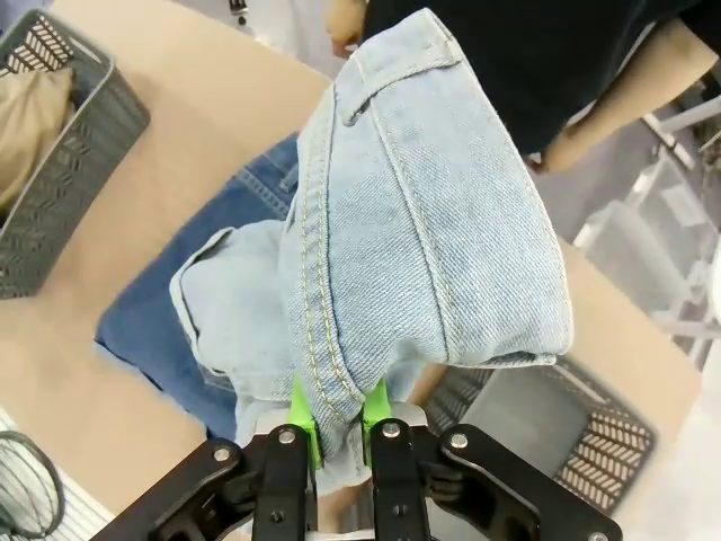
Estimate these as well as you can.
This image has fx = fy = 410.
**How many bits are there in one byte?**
Eight bits

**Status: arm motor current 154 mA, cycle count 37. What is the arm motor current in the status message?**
The arm motor current is 154 mA.

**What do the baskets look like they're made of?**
They look like they're made of grey plastic.

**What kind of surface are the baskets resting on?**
They are resting on a tan, flat tabletop.

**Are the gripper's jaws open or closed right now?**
Closed on some fabric

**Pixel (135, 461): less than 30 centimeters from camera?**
No.

